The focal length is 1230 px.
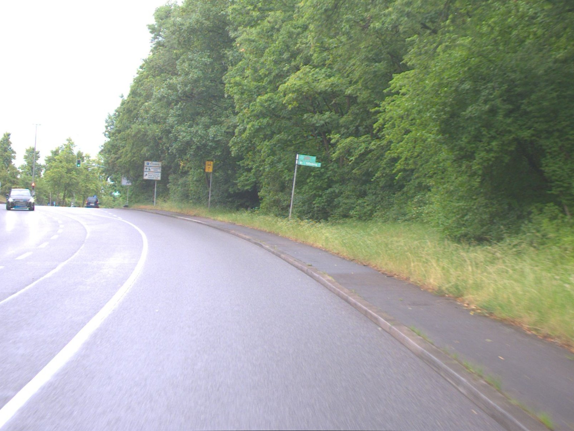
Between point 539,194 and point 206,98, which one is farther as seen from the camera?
point 206,98

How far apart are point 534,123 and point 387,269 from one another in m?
4.08

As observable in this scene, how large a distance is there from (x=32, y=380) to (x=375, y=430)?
3317mm

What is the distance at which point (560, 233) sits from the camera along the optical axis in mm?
22425

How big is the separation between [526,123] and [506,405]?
1609cm

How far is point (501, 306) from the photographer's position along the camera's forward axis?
47.7ft

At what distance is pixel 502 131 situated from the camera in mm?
23746

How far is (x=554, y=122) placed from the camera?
2381 centimetres

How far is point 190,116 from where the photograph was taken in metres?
72.2

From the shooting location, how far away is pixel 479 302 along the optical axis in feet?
52.6

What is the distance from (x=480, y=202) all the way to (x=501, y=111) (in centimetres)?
420

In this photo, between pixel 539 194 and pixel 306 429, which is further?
pixel 539 194

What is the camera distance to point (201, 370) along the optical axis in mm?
10721

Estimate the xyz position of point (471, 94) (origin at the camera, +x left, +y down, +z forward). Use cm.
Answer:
(-362, -234, 2403)

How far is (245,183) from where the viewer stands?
72802 millimetres

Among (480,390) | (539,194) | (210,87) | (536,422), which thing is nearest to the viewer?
(536,422)

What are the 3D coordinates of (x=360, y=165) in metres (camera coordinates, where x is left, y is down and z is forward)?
(-2.90, -1.98, 48.46)

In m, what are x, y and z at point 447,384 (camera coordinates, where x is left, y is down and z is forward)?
(-1.33, 1.38, 10.15)

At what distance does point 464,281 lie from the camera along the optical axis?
17780 mm

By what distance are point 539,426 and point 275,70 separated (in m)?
41.9

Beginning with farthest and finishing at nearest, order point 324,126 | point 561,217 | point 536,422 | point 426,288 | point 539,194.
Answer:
point 324,126, point 539,194, point 561,217, point 426,288, point 536,422

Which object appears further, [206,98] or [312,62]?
[206,98]

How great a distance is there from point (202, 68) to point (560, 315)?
199ft
